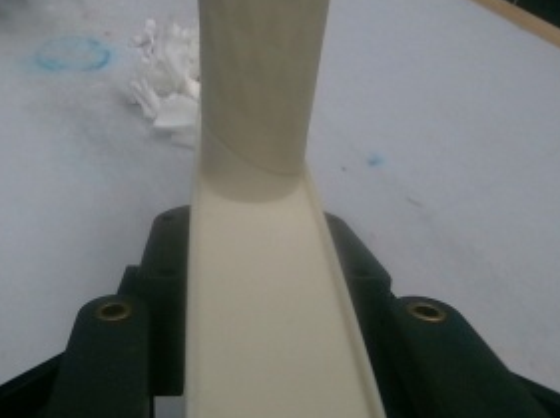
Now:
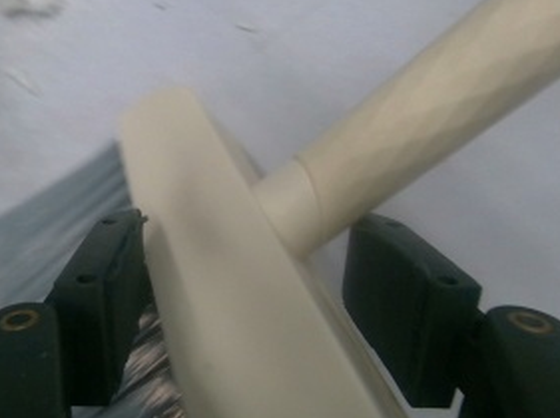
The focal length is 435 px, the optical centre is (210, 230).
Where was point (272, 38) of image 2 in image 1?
[434, 213]
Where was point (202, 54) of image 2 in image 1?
[381, 212]
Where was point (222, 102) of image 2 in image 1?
[403, 252]
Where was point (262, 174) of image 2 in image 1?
hidden
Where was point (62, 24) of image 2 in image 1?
hidden
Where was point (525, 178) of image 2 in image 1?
out of view
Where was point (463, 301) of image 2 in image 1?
on the gripper
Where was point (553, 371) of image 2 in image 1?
on the gripper
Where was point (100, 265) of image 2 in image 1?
on the gripper
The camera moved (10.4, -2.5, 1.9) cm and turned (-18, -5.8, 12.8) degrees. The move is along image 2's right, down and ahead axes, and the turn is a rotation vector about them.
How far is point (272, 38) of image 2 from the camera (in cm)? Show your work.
In image 1: (434, 213)
Lens distortion: small
Corrected for the turn = (434, 213) rotated by (18, 5.8, -12.8) degrees = (488, 0)
Parallax in x = 488 − 272 = 216 px
Pixels from centre = 488 − 210 = 278 px
Depth = (focal length × move right − pixels from centre × move ahead) ÷ parallax = (435 × 10.4 − 278 × 1.9) ÷ 216 = (4524 − 528.2) ÷ 216 = 3995.8 ÷ 216 = 18.5 cm
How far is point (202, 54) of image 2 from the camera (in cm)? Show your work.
In image 1: (381, 212)
Lens distortion: small
Corrected for the turn = (381, 212) rotated by (18, 5.8, -12.8) degrees = (425, 16)
Parallax in x = 425 − 202 = 223 px
Pixels from centre = 425 − 210 = 215 px
Depth = (focal length × move right − pixels from centre × move ahead) ÷ parallax = (435 × 10.4 − 215 × 1.9) ÷ 223 = (4524 − 408.5) ÷ 223 = 4115.5 ÷ 223 = 18.5 cm
